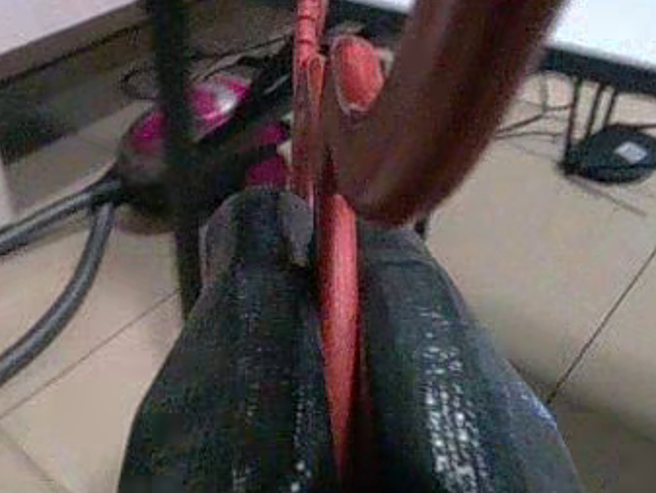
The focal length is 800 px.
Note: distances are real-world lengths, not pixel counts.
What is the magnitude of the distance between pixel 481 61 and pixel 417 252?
2.7 centimetres

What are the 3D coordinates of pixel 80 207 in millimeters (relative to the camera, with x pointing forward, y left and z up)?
(1262, 402, 63)

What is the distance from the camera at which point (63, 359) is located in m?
1.078

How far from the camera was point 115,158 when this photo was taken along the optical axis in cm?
131.9

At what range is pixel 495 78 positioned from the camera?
0.057 metres

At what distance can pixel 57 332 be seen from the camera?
1.103m

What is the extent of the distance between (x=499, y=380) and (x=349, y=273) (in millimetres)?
17

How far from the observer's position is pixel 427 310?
0.232ft

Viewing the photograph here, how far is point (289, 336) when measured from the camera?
6.6cm

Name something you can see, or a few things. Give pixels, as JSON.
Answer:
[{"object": "red hanger", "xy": [316, 88]}]

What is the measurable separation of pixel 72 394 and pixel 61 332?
113mm

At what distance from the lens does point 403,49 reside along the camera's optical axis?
2.36 inches

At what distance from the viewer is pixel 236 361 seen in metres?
0.064

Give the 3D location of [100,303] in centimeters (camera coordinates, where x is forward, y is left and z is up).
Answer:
(115.7, 33.5, -8.3)
